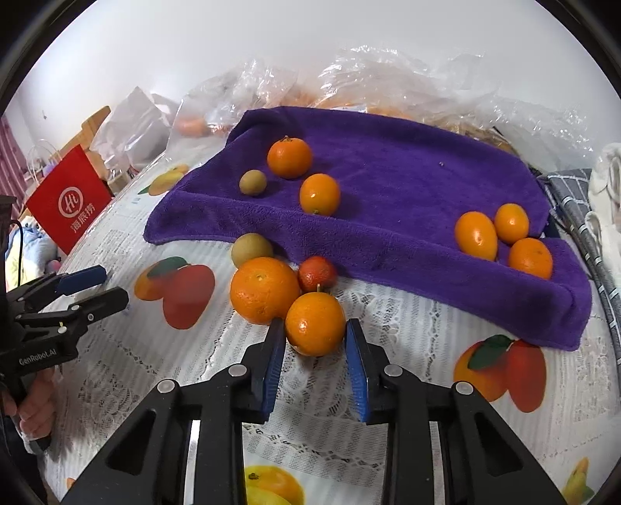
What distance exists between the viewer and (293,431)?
0.329 ft

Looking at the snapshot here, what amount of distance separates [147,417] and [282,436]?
0.247ft

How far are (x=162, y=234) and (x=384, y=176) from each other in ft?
0.710

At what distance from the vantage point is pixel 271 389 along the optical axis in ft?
0.241

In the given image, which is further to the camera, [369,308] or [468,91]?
[468,91]

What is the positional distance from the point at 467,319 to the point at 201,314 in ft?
0.573

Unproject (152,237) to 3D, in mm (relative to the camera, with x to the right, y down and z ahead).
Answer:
(-153, -25, 186)

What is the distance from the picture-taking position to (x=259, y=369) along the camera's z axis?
0.075 meters

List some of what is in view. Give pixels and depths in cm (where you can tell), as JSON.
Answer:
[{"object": "small orange", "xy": [314, 318], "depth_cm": 10.7}, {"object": "tan-green round fruit", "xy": [251, 249], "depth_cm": 14.4}, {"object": "fruit-print tablecloth", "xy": [388, 322], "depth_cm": 13.4}, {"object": "red paper bag", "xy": [67, 204]}, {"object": "small red fruit", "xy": [316, 272], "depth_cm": 13.4}, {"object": "purple towel", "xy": [408, 186], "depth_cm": 20.3}]

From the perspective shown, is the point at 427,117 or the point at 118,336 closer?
the point at 118,336

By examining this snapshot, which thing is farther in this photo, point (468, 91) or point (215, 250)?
point (468, 91)

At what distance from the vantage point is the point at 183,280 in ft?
0.529

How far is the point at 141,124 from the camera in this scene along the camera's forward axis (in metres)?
0.341

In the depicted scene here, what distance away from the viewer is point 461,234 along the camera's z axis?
0.146 meters

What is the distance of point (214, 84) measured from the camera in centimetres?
28.4

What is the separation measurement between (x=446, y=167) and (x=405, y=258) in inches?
6.96

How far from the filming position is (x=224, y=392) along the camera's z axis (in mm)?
62

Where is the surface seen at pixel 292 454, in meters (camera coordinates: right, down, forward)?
(-0.011, 0.096, 0.092)
